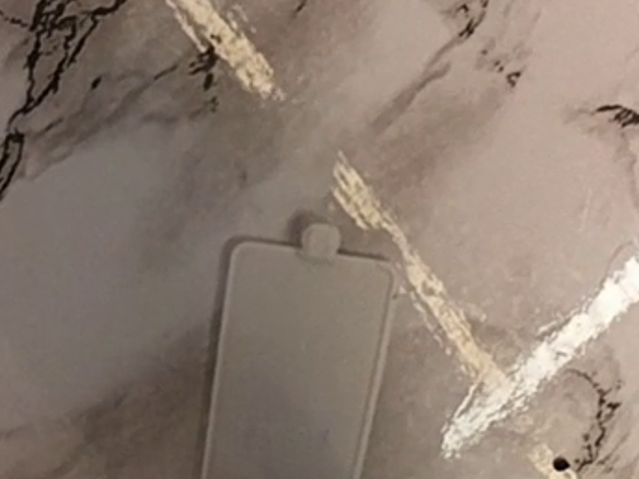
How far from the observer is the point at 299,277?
88 mm

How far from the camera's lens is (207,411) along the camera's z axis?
9.0 centimetres

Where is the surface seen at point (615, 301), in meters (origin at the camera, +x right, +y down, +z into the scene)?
(0.047, 0.010, 0.093)

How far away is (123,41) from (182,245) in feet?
0.100

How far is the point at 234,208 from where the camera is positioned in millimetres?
86

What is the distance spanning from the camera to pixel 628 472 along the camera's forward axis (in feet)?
0.318

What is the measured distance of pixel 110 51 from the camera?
0.270ft

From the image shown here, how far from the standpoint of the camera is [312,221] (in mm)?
88

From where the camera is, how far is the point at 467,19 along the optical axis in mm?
86

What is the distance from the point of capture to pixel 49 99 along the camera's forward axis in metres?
0.083

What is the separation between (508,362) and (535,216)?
0.023m

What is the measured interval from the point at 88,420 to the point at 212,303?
2.7cm

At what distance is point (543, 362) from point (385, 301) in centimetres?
2.8

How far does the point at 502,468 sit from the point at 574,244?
3.7 cm

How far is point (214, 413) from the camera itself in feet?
0.295

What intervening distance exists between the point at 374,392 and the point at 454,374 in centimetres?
1.2

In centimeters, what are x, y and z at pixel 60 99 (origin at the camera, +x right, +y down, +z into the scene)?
(-3.7, -2.0, 8.3)

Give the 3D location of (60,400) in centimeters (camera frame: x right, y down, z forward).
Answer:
(-3.9, 2.5, 8.8)
